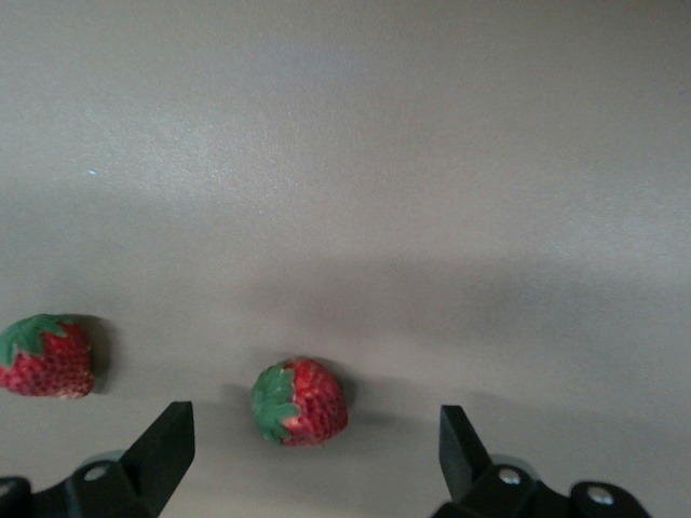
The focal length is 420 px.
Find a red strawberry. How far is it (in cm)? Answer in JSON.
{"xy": [44, 350], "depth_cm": 14.9}
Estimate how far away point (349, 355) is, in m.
0.170
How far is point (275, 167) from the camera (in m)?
0.163
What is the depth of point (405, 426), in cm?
17.2
